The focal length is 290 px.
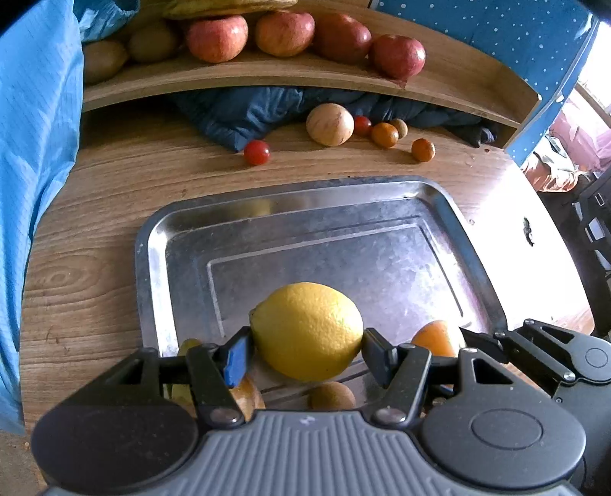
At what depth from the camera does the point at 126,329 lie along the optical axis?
16.7cm

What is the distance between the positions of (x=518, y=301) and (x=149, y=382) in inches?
13.06

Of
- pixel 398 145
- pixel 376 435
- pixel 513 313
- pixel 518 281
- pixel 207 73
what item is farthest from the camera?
pixel 398 145

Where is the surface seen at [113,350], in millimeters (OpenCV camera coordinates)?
(-136, 61, 158)

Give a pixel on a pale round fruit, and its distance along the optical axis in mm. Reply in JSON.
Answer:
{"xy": [330, 124], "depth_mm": 259}

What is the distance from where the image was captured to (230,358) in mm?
105

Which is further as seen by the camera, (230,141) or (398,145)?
(398,145)

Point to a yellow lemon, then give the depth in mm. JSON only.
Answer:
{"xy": [307, 330], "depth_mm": 131}

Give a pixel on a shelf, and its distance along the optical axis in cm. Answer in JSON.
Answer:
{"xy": [267, 76], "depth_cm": 23.0}

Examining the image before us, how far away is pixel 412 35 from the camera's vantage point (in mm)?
282

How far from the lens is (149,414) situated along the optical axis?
53 millimetres

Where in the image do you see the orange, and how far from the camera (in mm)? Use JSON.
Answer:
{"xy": [437, 337], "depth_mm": 152}

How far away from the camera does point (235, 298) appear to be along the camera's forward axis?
0.20m

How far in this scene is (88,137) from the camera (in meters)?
0.23

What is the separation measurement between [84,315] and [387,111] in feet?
1.25

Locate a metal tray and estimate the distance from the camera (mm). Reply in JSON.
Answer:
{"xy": [343, 198], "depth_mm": 249}

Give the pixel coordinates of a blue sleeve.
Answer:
[34,152]

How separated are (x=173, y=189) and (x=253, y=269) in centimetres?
10.8

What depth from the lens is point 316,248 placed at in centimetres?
22.6

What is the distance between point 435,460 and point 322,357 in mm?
90

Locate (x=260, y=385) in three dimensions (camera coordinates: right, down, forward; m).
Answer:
(-0.031, 0.080, 0.173)

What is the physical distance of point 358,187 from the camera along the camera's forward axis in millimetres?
249

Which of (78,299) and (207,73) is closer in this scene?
(78,299)
